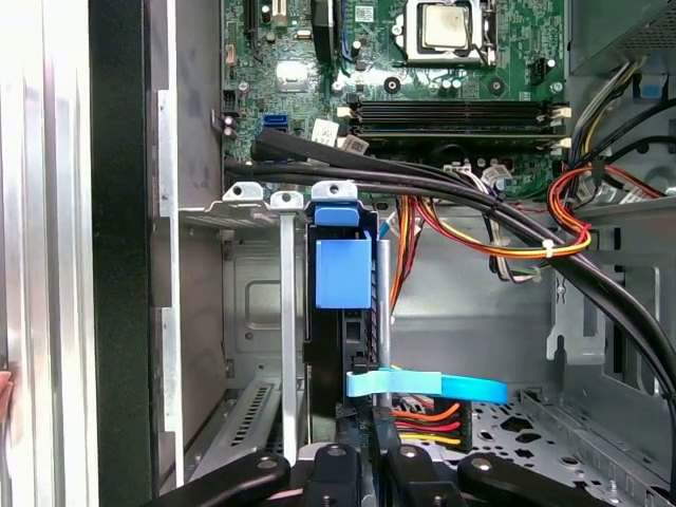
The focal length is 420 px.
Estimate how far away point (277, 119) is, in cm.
28.9
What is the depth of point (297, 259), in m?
0.164
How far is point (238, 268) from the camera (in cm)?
31.0
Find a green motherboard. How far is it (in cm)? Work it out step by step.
Position in the image: (273, 71)
Endpoints: (223, 79), (564, 79)
Size in pixels = 564 − 223 = 341 px
True size ≈ 24.4 cm
Depth = focal length × true size ÷ size in pixels = 420 × 24.4 ÷ 341 = 30.1 cm
